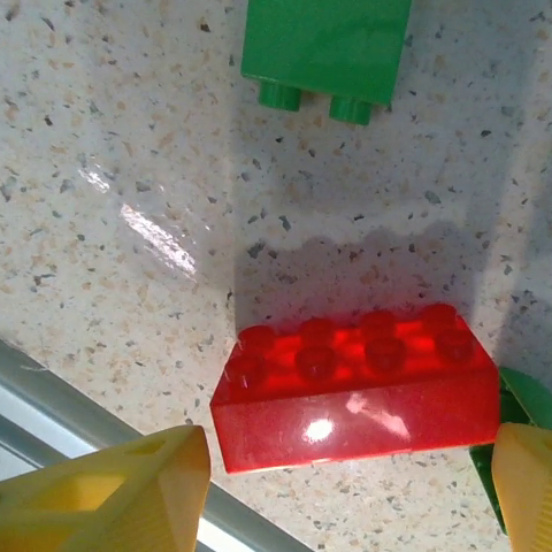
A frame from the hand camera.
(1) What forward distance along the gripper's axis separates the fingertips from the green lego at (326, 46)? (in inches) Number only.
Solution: 1.3
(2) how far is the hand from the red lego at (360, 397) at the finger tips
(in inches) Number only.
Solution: 0.4
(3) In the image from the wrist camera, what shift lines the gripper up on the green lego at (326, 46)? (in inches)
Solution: left 0.2 / up 2.9
